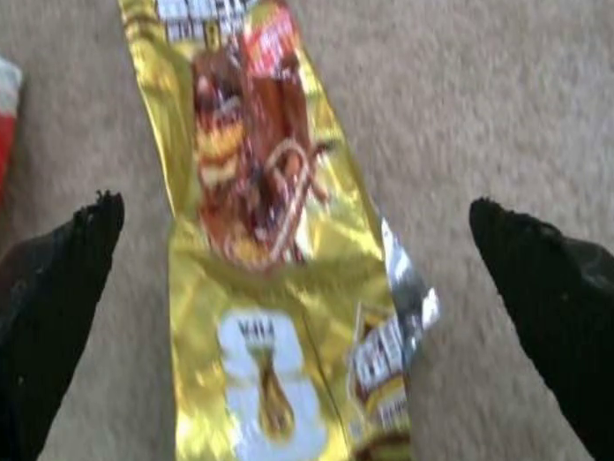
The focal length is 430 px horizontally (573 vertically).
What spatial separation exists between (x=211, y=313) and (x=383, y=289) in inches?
1.78

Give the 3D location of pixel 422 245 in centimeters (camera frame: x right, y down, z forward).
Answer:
(3.7, 0.4, 14.5)

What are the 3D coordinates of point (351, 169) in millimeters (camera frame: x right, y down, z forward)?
(14, -15, 141)

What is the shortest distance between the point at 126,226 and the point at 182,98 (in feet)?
0.13

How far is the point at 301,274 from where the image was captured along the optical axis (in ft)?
0.38

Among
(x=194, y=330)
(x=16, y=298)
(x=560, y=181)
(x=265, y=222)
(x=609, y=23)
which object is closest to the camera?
(x=16, y=298)

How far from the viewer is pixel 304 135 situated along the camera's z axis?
0.14 m

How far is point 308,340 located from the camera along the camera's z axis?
0.10 meters

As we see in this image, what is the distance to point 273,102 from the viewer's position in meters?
0.15

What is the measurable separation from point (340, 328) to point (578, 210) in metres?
0.10

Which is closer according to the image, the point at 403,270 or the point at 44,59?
the point at 403,270

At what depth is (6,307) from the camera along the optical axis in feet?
0.23

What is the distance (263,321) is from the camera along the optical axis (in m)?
0.10

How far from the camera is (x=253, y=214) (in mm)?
127

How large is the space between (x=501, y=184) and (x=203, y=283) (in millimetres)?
108

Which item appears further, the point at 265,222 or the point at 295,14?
the point at 295,14

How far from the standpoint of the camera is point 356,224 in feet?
0.42
